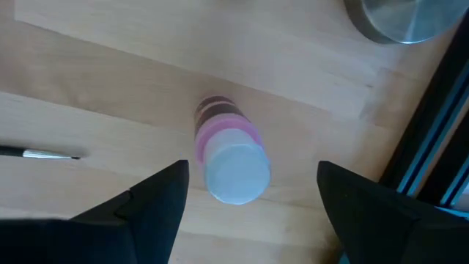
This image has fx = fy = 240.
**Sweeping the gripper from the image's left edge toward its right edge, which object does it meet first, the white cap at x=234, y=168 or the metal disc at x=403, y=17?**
the white cap

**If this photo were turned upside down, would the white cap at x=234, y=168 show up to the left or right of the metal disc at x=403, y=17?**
right

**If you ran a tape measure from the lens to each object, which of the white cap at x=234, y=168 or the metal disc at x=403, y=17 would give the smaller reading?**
the white cap

